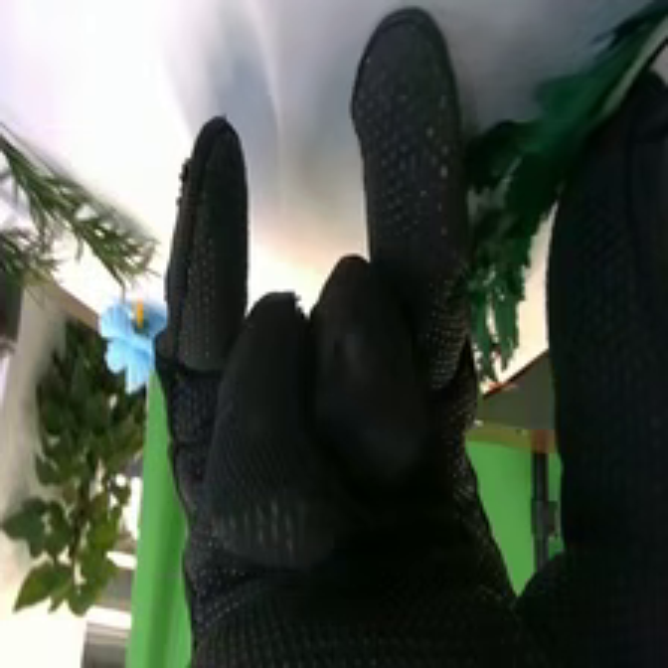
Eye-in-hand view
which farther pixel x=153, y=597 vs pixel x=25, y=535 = pixel x=25, y=535
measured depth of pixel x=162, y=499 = 4.2 ft
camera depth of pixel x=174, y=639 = 4.1 ft
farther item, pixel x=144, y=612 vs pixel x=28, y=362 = pixel x=28, y=362
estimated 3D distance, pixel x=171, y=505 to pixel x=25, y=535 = 5.4 ft
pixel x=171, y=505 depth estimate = 4.2 ft
